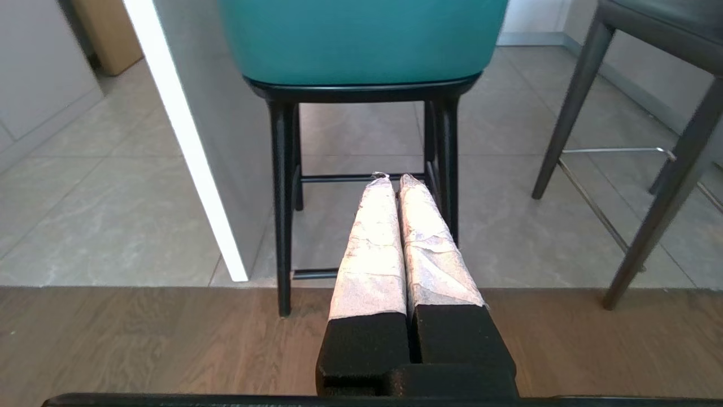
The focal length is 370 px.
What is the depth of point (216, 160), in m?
0.740
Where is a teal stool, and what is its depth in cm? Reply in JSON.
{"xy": [325, 51], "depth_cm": 46.0}
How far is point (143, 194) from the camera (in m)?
1.224
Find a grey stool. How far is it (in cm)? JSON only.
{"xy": [676, 24], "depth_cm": 64.8}
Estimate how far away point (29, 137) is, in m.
1.429
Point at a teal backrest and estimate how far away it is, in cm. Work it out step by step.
Pixel: (302, 41)
Edges: (227, 42), (495, 42)
Size in pixels = 495 - 227 = 268 px
Actual size ≈ 35.7 cm
Distance = focal length · actual size / size in pixels = 370 · 35.7 / 268 = 49.3 cm
